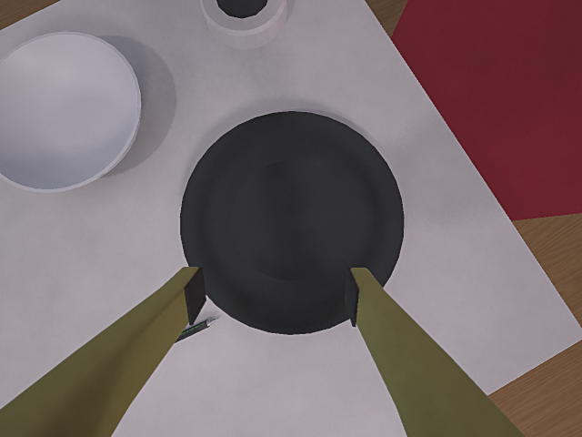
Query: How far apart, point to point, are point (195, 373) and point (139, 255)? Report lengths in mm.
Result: 126 millimeters.
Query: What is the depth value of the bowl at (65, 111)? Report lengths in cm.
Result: 25 centimeters.
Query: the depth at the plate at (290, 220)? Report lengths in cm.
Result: 24 centimeters.
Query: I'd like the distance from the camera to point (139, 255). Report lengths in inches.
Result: 9 inches.
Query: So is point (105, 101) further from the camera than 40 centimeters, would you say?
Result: No.
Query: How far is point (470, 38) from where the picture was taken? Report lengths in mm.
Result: 496 millimeters.
